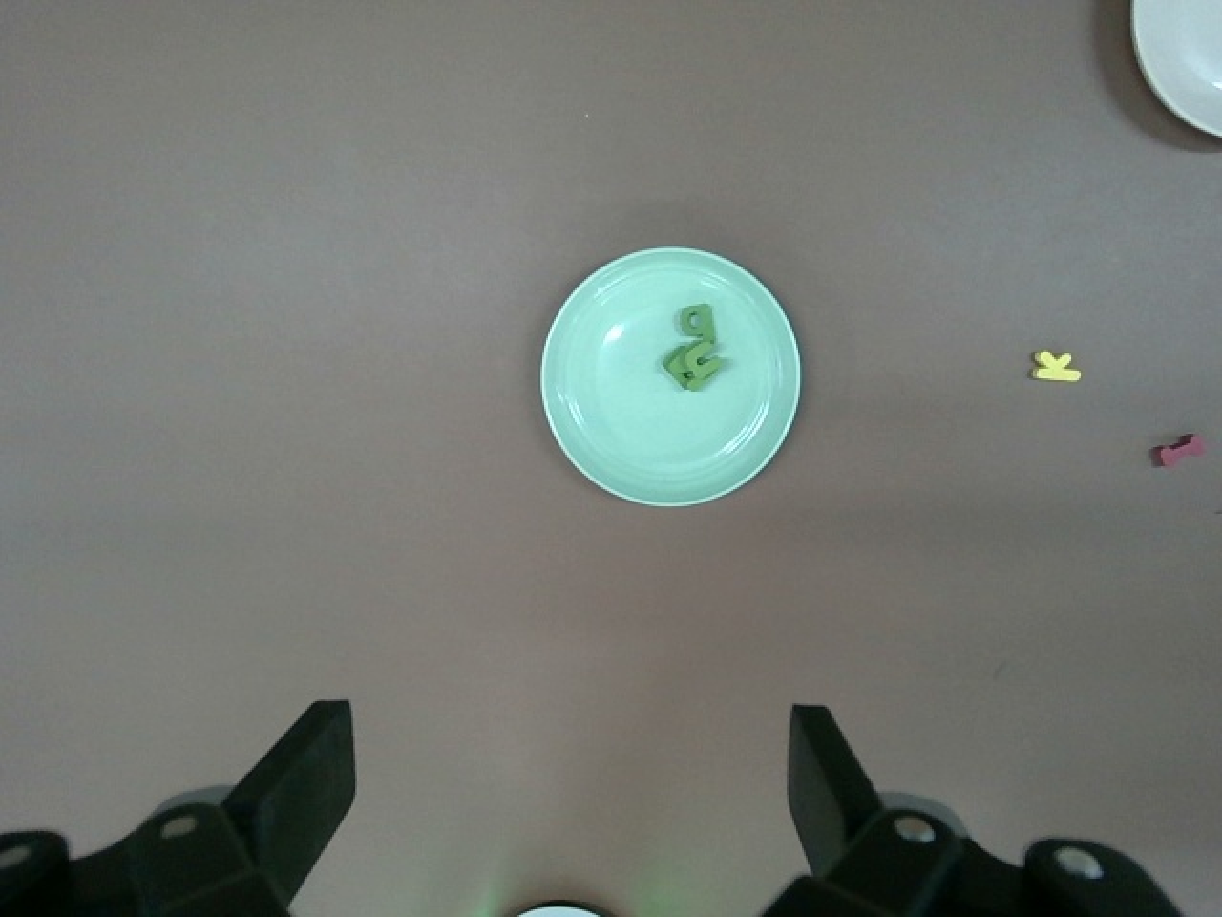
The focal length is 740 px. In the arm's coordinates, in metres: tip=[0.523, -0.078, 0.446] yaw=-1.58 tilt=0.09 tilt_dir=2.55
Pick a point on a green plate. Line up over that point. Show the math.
Green plate: at (659, 444)
Going straight down, the gripper lands at: (632, 452)
Offset right in the picture ≈ 0.023 m
Offset up in the picture ≈ 0.007 m
Picture right, in the arm's axes = (cos(yaw), sin(yaw)) = (cos(-1.58), sin(-1.58)) = (-0.009, -1.000)
Picture up, in the arm's axes = (-sin(yaw), cos(yaw)) = (1.000, -0.009)
Move = offset right · picture right + offset up · picture up = 0.023 · (-0.009, -1.000) + 0.007 · (1.000, -0.009) = (0.007, -0.023) m
Goal = tip + move = (0.523, -0.078) + (0.007, -0.023) = (0.530, -0.101) m
Distance to move = √(0.007² + (-0.023)²) = 0.024 m
Lined up to begin with (within 0.02 m)? 0.024 ≥ 0.02, so no
